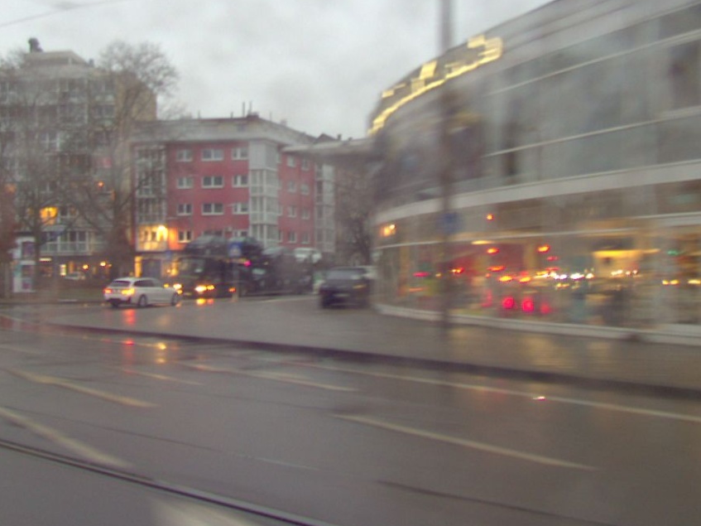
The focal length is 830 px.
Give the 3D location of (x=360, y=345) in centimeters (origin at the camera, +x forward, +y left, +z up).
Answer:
(1704, -16, -164)

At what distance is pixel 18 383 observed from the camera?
10712mm

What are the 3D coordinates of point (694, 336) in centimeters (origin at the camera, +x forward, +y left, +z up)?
(1617, -616, -130)

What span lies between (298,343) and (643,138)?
788 centimetres

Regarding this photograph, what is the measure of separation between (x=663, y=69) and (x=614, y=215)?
3.78m

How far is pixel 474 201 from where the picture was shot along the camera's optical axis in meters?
21.6

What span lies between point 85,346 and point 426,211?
10.6 m

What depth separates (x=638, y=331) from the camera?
17096mm

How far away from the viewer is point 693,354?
53.2 ft

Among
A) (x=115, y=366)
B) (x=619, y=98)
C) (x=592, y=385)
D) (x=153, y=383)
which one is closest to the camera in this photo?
(x=153, y=383)

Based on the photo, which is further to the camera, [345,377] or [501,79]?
[501,79]

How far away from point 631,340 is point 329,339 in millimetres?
6071

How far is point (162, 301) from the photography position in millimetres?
40589

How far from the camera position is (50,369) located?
1278cm

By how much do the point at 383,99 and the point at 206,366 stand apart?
15515mm

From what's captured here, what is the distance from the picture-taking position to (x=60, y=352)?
16.2 m

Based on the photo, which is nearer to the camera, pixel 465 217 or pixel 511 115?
pixel 465 217

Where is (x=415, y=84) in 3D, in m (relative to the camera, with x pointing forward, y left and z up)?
(24.35, -1.79, 5.00)

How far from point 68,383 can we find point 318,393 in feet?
11.6

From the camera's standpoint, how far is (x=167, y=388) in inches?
419

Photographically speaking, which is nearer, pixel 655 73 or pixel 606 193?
pixel 606 193

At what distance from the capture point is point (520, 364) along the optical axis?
13.7 meters

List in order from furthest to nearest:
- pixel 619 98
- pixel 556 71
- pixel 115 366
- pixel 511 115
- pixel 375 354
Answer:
1. pixel 511 115
2. pixel 619 98
3. pixel 556 71
4. pixel 375 354
5. pixel 115 366
